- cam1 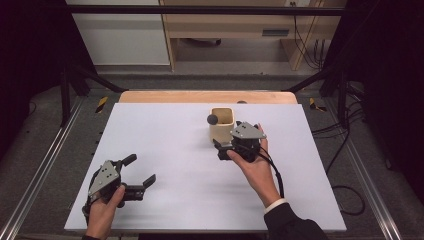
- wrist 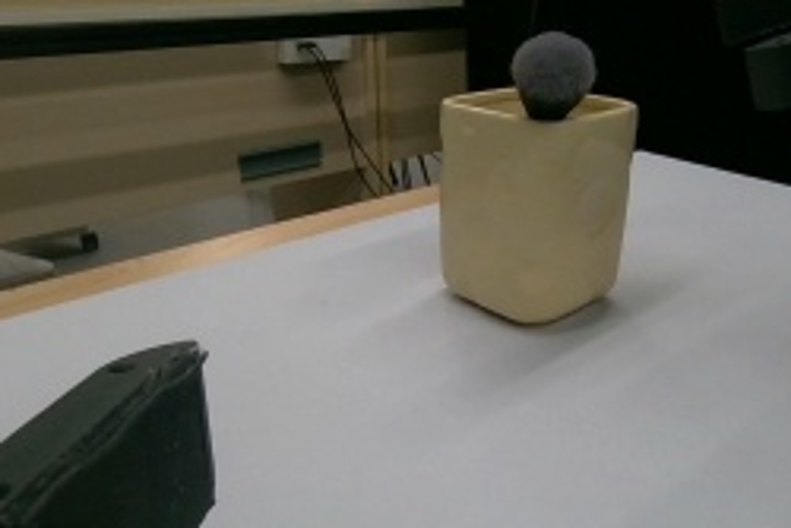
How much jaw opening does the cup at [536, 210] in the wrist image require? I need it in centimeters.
9.8

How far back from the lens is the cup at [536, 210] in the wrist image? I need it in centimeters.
33.3

